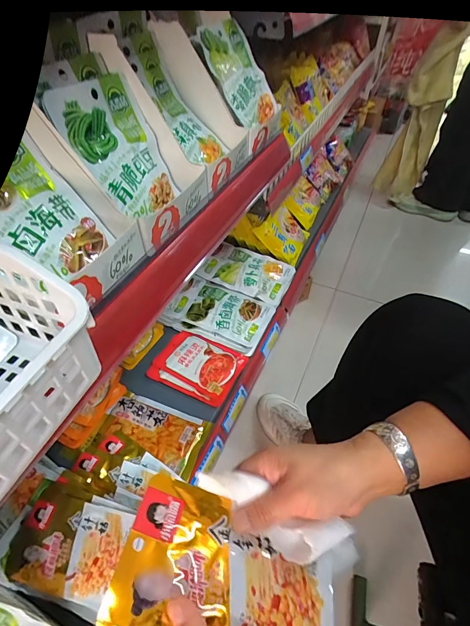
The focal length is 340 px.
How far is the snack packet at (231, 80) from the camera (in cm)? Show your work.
Endpoints: (210, 24), (266, 123)
Actual span ~ 14.8 cm
Span in the image = sqrt((266 - 210)**2 + (123 - 24)**2) = 114 px
Depth = focal length * actual span / span in the image = 340 * 14.8 / 114 = 44.1 cm
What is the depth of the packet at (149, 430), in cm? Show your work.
Endpoints: (102, 422), (196, 459)
Actual span ~ 17.0 cm
Span in the image = sqrt((196 - 102)**2 + (459 - 422)**2) = 101 px
Depth = focal length * actual span / span in the image = 340 * 17.0 / 101 = 57.2 cm
